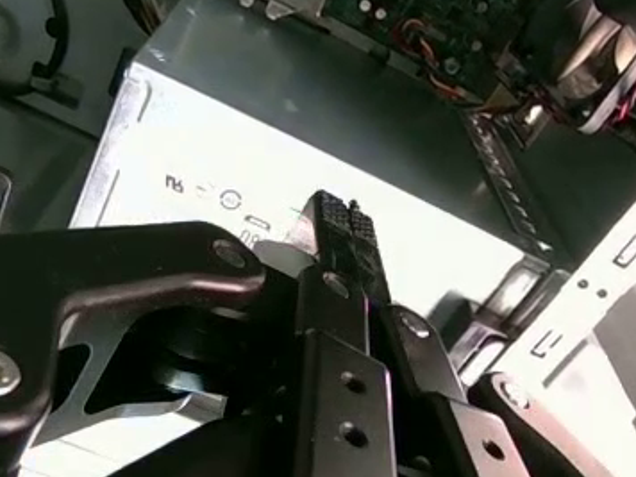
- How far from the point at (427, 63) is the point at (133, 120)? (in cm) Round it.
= 17
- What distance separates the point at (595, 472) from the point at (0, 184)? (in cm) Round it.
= 18
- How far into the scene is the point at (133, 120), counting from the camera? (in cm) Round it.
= 20
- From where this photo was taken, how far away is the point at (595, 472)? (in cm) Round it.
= 11
